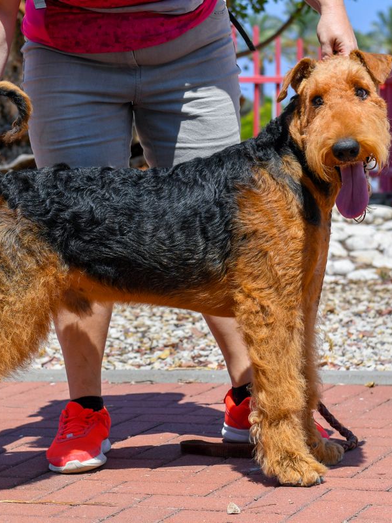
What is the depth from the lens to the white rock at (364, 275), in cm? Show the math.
Opposite edges: (346, 276), (379, 275)
Physical span across the line of sight: about 32.6 cm
Span in the image = sqrt((379 - 346)^2 + (276 - 275)^2) = 33 px
Focal length: about 810 px
Distance from the camera = focal length * physical span / span in the image = 810 * 32.6 / 33 = 800.2 cm
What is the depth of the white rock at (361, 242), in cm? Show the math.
Opposite edges: (344, 244), (377, 242)
Physical span across the line of sight: about 35.4 cm
Span in the image = sqrt((377 - 344)^2 + (244 - 242)^2) = 33 px
Distance from the camera = focal length * physical span / span in the image = 810 * 35.4 / 33 = 868.9 cm
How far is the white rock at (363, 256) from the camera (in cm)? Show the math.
Opposite edges: (349, 256), (380, 256)
Physical span across the line of sight: about 32.7 cm
Span in the image = 380 - 349 = 31 px
Distance from the camera = focal length * physical span / span in the image = 810 * 32.7 / 31 = 854.4 cm
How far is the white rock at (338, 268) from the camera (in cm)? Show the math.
Opposite edges: (326, 266), (355, 267)
Physical span across the line of sight: about 28.4 cm
Span in the image = sqrt((355 - 326)^2 + (267 - 266)^2) = 29 px
Distance from the camera = focal length * physical span / span in the image = 810 * 28.4 / 29 = 793.2 cm
